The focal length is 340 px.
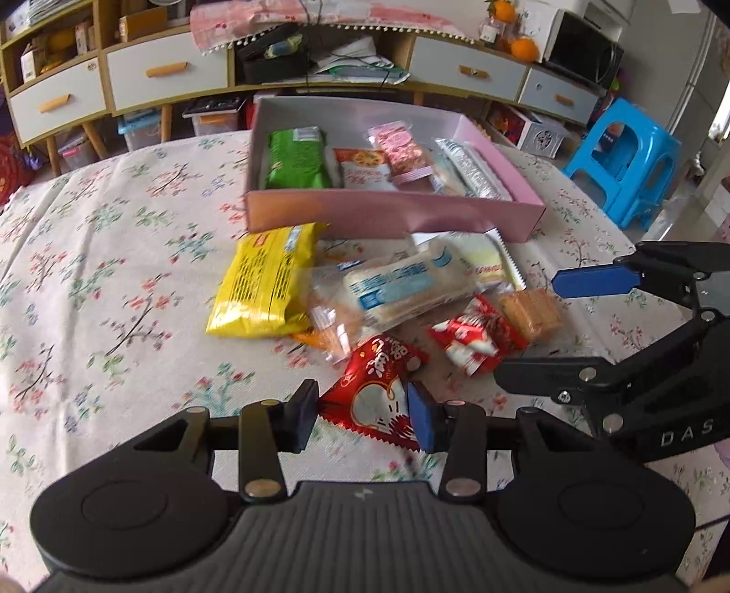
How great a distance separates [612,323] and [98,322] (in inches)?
16.44

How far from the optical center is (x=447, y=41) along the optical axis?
0.799 metres

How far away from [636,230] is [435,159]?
4.341 feet

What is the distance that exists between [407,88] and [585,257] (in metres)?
0.918

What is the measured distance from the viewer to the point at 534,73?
92.5 centimetres

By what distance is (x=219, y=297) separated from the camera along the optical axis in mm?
184

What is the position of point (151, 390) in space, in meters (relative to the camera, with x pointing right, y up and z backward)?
(-0.120, -0.046, -0.163)

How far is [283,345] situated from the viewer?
0.634 feet

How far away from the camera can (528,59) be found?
873 mm

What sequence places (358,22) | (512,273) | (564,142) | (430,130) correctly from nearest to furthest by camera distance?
(512,273) → (430,130) → (358,22) → (564,142)

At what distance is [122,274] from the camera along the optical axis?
20.4cm

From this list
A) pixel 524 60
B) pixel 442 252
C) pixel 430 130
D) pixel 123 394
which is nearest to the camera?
pixel 123 394

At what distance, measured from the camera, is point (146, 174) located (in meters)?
0.275

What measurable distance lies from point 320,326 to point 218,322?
5.8cm

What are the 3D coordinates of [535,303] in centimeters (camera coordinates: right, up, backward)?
(12.4, 0.5, -22.2)

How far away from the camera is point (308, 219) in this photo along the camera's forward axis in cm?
23.2

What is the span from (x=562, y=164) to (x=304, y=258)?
60.11 inches

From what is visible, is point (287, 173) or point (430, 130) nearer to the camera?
point (287, 173)

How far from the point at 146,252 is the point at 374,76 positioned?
3.064 ft

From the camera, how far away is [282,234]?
0.208 metres

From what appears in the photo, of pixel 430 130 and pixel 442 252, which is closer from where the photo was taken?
pixel 442 252

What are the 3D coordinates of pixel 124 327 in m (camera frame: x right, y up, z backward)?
(-0.154, -0.011, -0.182)

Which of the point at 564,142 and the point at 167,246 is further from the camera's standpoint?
the point at 564,142
